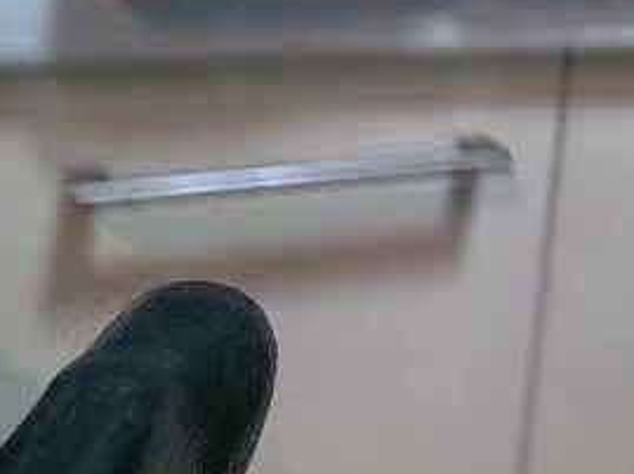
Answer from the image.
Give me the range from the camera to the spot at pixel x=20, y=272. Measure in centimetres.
Its depth is about 42.5 cm.
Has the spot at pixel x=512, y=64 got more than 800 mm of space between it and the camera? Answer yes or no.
no
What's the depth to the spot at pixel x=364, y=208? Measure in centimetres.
I'd say 46.5 cm.
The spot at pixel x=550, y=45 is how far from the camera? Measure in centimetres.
I'd say 45.8 cm.
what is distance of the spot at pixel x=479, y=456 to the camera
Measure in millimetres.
It's about 564 mm away.
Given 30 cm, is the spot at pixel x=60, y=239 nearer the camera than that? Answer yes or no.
no
